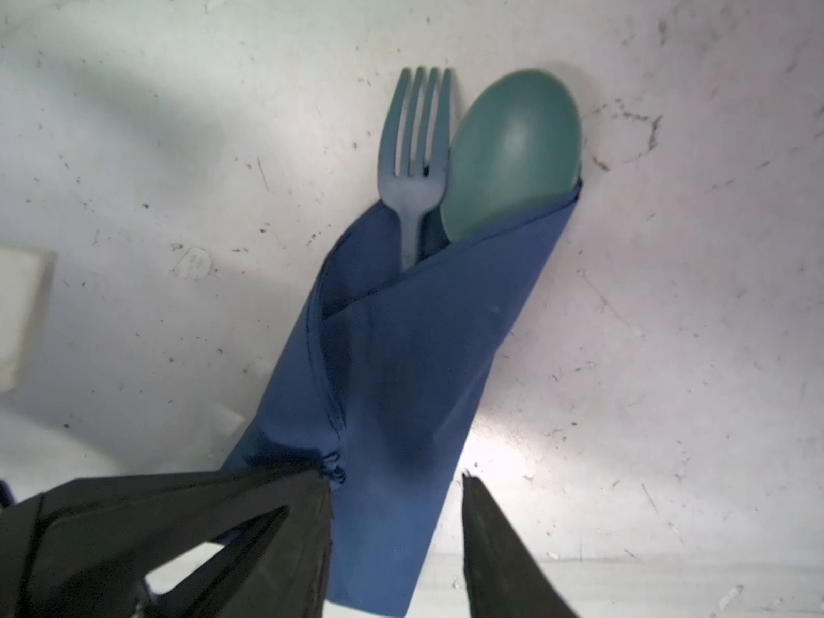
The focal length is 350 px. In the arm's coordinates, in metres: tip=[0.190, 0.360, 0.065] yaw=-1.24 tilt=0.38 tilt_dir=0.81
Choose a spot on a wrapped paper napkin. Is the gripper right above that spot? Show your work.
Wrapped paper napkin: at (401, 347)
Where the gripper would land: (405, 432)
Offset right in the picture: about -0.003 m
Offset up in the picture: about 0.029 m
Picture right, in the arm's axes = (cos(yaw), sin(yaw)) = (cos(-1.24), sin(-1.24)) = (0.325, -0.946)
Picture up, in the arm's axes = (-sin(yaw), cos(yaw)) = (0.946, 0.325)
Move = offset right * picture right + offset up * picture up = -0.003 * (0.325, -0.946) + 0.029 * (0.946, 0.325) = (0.026, 0.012) m
Goal = tip + move = (0.190, 0.360) + (0.026, 0.012) = (0.216, 0.372) m
Distance to move = sqrt(0.026^2 + 0.012^2) = 0.029 m
Lined up (within 0.02 m)? 0.029 >= 0.02, so no
